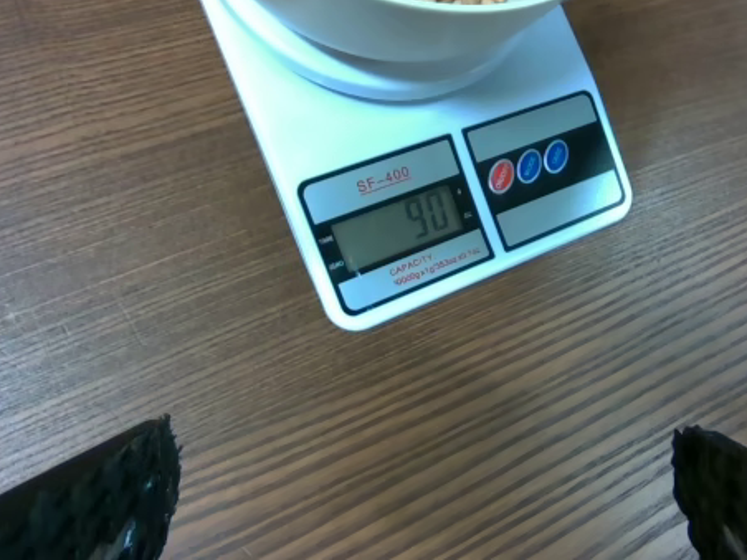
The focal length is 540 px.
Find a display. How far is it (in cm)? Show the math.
Pixel: (380, 235)
Endpoints: (340, 249), (457, 206)
Span in pixels = √((457 − 340)² + (249 − 206)²) = 125 px
True span ≈ 5.1 cm
Depth = focal length × true span ÷ span in pixels = 540 × 5.1 ÷ 125 = 22.0 cm
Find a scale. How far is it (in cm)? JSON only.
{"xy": [447, 169], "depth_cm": 22.4}
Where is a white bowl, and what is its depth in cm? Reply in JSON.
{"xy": [380, 25], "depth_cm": 15.1}
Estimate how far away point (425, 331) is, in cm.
23.1
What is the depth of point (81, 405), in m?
0.194
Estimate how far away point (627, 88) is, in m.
0.278
